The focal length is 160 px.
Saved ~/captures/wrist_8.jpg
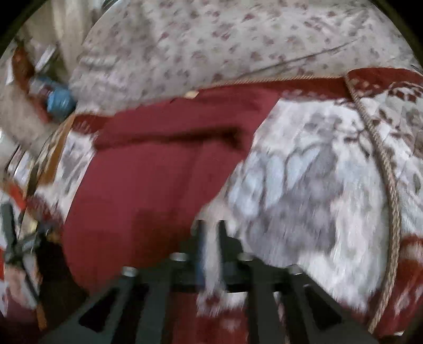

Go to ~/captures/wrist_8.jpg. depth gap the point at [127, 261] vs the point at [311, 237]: 4.2 centimeters
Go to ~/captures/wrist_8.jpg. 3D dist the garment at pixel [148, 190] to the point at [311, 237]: 19.3 centimeters
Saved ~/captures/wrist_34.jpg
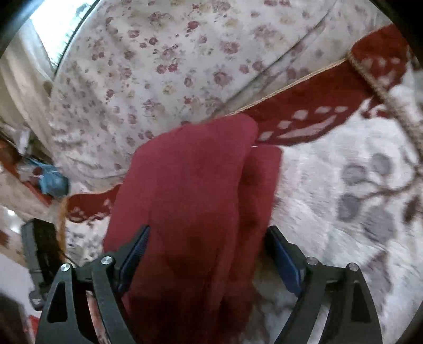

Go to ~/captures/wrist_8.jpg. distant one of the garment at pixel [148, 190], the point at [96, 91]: The point at [96, 91]
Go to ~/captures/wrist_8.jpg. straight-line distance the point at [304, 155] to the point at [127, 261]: 24.0 centimeters
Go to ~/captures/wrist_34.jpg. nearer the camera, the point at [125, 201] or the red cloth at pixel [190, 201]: The red cloth at pixel [190, 201]
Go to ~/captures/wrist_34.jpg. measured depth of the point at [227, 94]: 24.7 centimeters
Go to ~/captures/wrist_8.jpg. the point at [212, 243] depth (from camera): 14.8 centimeters
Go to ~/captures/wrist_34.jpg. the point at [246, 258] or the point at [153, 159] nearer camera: The point at [246, 258]
